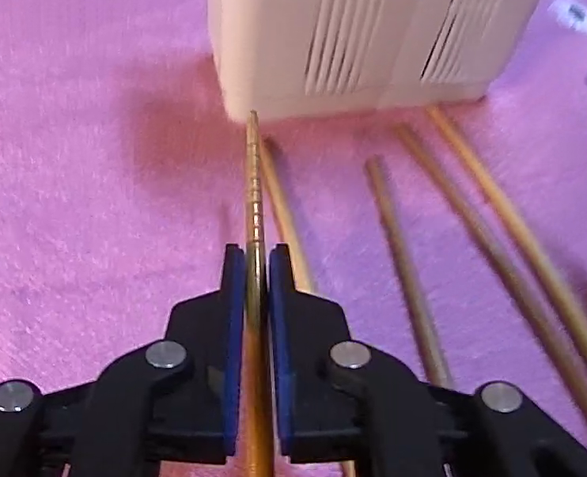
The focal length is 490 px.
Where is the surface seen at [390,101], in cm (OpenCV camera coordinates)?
(4.4, -6.0, 20.8)

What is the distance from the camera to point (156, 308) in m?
0.155

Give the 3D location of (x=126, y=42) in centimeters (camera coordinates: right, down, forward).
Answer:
(-8.3, -9.5, 21.6)

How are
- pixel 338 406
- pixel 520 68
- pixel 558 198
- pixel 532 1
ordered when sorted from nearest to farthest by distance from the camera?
pixel 338 406 → pixel 532 1 → pixel 558 198 → pixel 520 68

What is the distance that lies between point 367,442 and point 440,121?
17.5 cm

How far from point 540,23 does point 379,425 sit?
0.313 meters

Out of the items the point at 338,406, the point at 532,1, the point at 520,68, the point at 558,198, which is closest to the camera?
the point at 338,406

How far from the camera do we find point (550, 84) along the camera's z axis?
9.71 inches

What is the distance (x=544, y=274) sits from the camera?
0.589 feet

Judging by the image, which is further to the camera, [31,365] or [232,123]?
[232,123]

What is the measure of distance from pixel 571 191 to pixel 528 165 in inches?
1.02

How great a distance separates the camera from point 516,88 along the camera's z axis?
0.781 ft

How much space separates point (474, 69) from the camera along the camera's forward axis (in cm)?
20.1

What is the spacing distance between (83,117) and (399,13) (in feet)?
0.447

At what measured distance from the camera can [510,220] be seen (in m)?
0.191

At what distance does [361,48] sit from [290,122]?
0.151 ft

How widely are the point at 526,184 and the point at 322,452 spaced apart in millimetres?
173

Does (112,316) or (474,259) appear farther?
(474,259)

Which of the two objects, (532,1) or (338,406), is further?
(532,1)

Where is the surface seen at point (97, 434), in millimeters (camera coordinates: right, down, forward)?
(-28, 31, 65)

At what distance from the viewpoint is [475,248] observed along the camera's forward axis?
0.184 m

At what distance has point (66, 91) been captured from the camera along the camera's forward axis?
0.195 metres

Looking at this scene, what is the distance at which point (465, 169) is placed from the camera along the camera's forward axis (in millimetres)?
204
